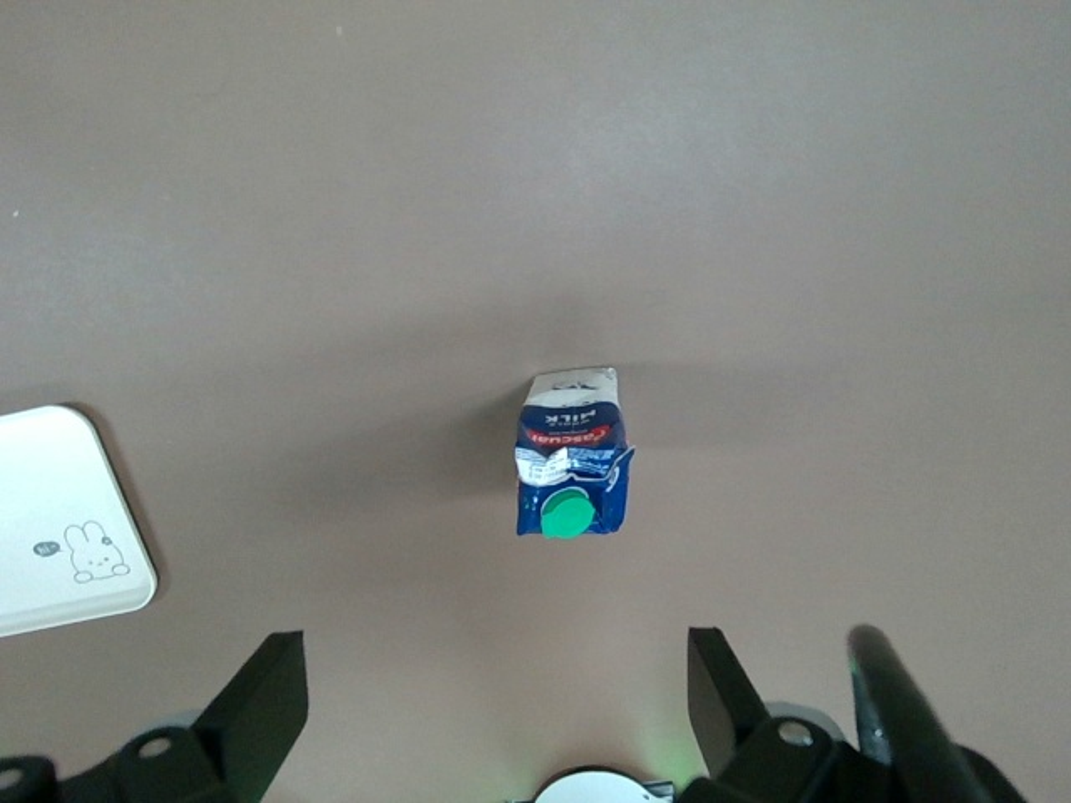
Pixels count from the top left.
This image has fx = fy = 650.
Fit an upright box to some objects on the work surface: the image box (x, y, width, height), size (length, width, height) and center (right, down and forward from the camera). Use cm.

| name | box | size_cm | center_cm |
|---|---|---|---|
| blue milk carton | [515, 368, 119, 171] | [7.2, 7.2, 19.7] | [2.7, 2.7, 48.9] |

